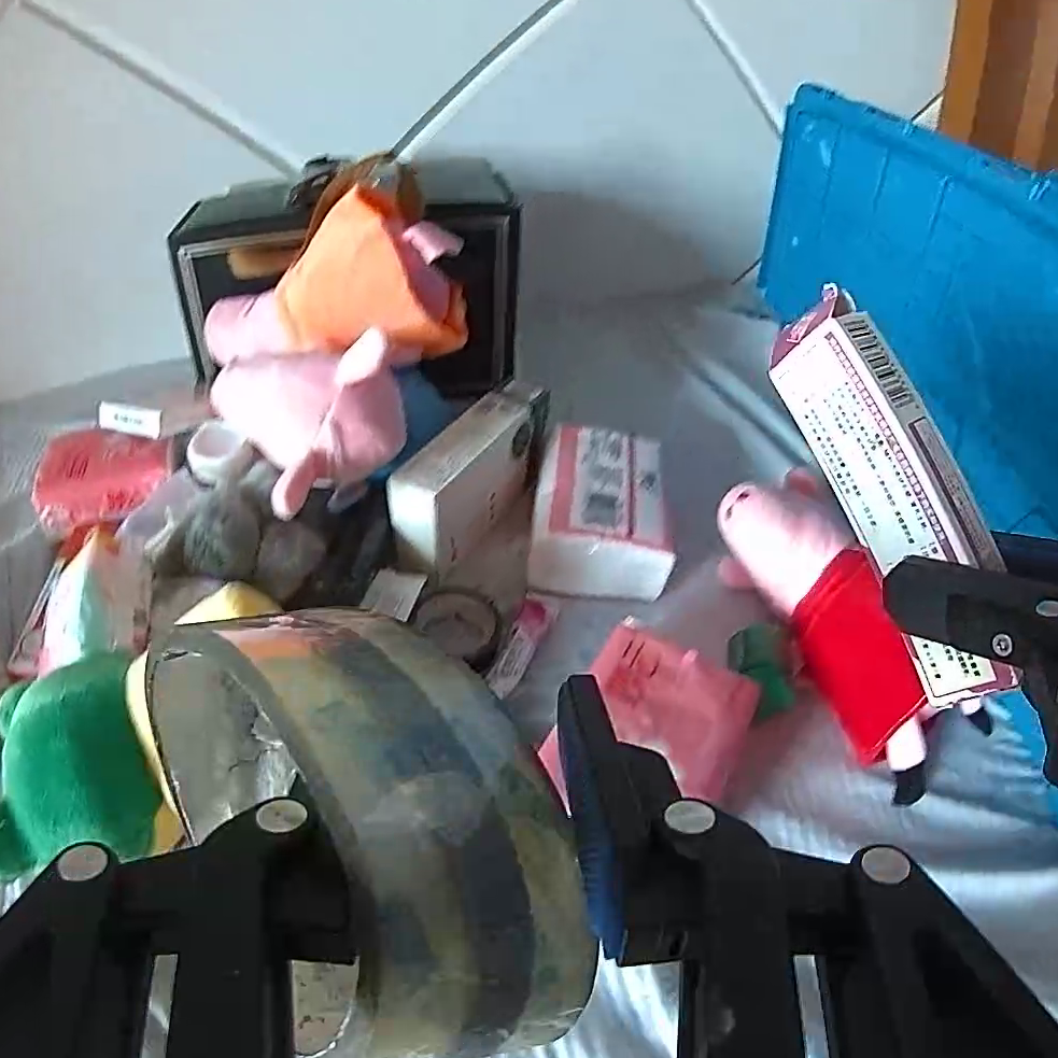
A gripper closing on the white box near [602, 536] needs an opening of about 3 in.
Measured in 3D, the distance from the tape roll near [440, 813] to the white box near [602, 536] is 12 in.
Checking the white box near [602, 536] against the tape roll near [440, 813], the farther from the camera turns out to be the white box.
